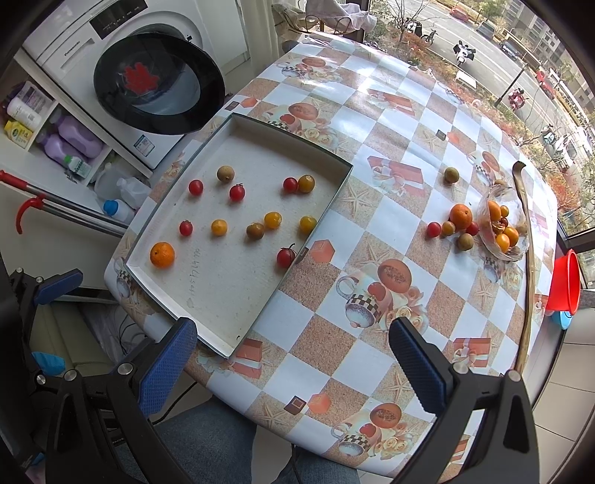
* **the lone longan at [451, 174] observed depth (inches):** 11.2
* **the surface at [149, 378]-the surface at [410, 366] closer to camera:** surface at [149, 378]
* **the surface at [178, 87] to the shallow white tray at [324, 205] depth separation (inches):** 12.9
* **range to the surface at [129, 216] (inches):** 29.2
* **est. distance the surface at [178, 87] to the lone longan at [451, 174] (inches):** 36.7
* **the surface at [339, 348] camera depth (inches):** 10.7
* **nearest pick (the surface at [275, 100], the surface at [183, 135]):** surface at [275, 100]
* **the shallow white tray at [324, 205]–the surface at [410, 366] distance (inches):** 9.7
